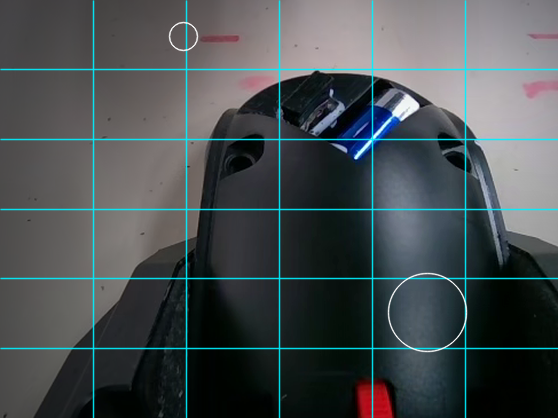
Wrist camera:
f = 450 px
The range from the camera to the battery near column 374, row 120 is 9 centimeters.
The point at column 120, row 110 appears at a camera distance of 12 centimeters.
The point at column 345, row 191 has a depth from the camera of 8 centimeters.
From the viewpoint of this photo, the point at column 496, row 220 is 9 centimeters away.
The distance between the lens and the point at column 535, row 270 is 7 centimeters.
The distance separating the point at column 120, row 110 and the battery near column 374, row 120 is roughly 7 centimeters.
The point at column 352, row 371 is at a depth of 7 centimeters.
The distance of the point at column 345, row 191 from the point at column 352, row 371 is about 3 centimeters.
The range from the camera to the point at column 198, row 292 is 8 centimeters.
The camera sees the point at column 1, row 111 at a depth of 12 centimeters.
